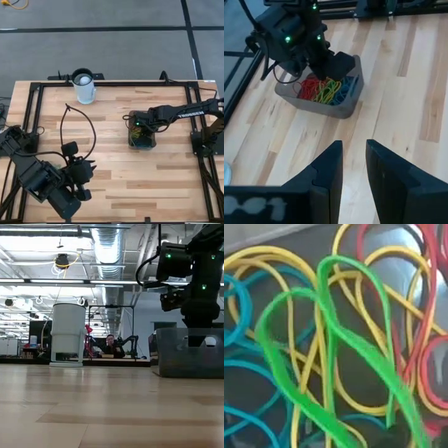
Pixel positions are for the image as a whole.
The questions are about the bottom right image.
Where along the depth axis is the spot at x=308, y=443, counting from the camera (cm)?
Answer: 14.4 cm
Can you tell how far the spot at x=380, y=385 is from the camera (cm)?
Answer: 14.3 cm
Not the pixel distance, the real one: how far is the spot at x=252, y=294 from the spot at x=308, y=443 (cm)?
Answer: 5.9 cm
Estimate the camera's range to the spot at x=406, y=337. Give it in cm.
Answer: 14.3 cm
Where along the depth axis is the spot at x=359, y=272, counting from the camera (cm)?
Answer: 14.2 cm
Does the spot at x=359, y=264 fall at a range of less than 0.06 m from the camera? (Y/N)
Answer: N
